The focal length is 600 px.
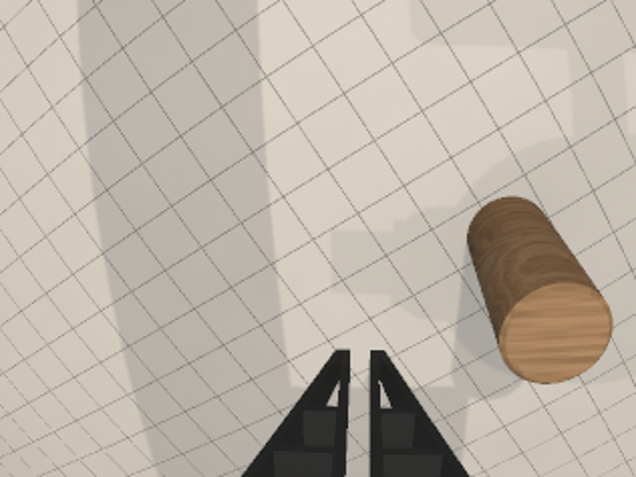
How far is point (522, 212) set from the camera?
15.9 centimetres

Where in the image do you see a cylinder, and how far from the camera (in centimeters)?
[536,292], 11.9 centimeters

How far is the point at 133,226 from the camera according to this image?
192 mm

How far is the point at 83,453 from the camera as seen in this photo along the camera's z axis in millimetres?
236

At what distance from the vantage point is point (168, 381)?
214 millimetres

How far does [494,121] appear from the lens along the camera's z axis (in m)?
0.166

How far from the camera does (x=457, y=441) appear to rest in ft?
0.689

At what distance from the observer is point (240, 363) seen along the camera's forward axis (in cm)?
20.6

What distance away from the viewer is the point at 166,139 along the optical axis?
17.9cm
